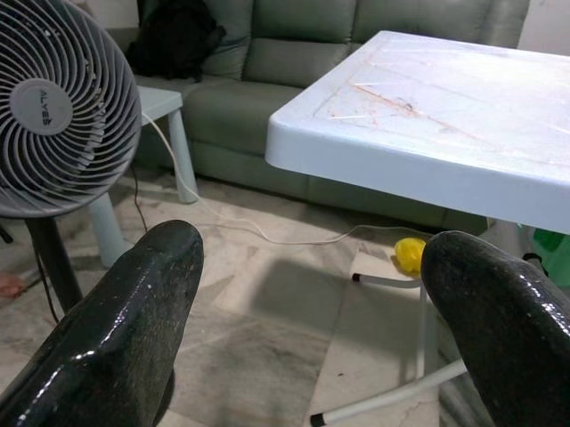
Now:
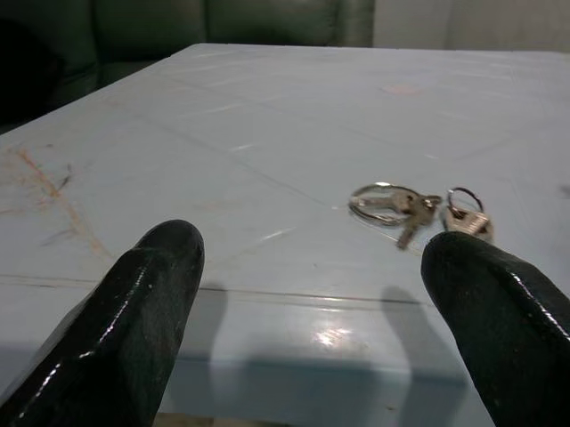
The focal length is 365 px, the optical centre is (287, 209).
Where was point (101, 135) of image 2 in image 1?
[393, 85]
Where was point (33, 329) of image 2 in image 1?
[486, 162]
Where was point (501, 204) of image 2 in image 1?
out of view
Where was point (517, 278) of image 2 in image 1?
on the gripper
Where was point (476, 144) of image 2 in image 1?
out of view
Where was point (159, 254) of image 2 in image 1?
on the gripper
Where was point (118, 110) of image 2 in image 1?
[382, 71]
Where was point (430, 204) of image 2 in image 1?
out of view
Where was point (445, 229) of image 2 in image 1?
out of view
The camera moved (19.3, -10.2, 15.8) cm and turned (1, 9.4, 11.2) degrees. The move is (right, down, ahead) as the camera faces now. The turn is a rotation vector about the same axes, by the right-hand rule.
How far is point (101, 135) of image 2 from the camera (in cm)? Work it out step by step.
Same point in image 1: (393, 85)
Lens distortion: small
Without the rotation = (393, 85) rotated by (-1, -9.4, -11.2) degrees = (306, 83)
Disparity in x = 306 - 101 = 205 px
Pixels from centre = 306 - 287 = 19 px
Depth = (focal length * move right - pixels from centre * move ahead) / disparity = (365 * 19.3 - 19 * 15.8) / 205 = (7044.5 - 300.2) / 205 = 6744.3 / 205 = 32.9 cm
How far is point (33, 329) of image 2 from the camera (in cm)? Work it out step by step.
Same point in image 1: (486, 162)
Lens distortion: small
Without the rotation = (486, 162) rotated by (-1, -9.4, -11.2) degrees = (403, 142)
Disparity in x = 403 - 33 = 370 px
Pixels from centre = 403 - 287 = 116 px
Depth = (focal length * move right - pixels from centre * move ahead) / disparity = (365 * 19.3 - 116 * 15.8) / 370 = (7044.5 - 1832.8) / 370 = 5211.7 / 370 = 14.1 cm
